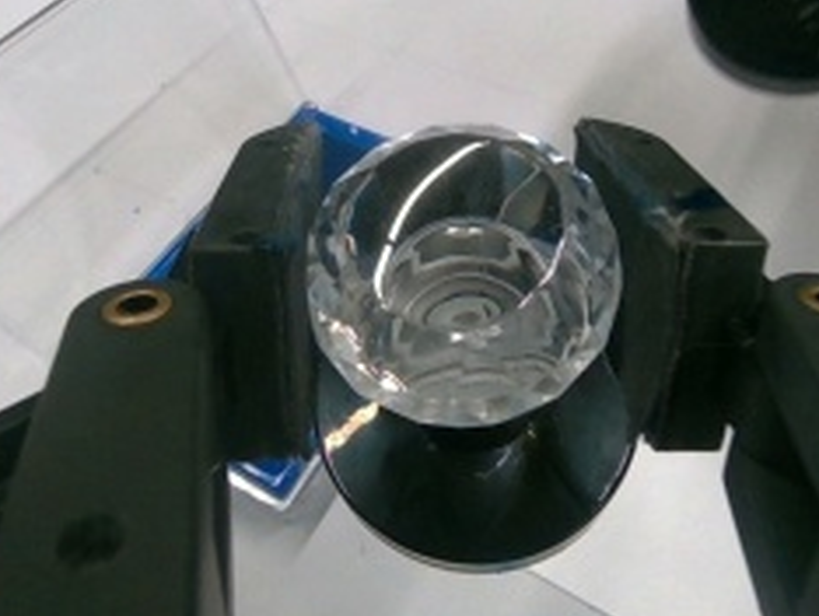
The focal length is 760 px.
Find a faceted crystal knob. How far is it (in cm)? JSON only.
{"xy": [463, 260], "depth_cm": 9.5}
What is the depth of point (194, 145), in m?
0.285
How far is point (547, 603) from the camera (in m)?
0.201
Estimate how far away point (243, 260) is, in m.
0.080
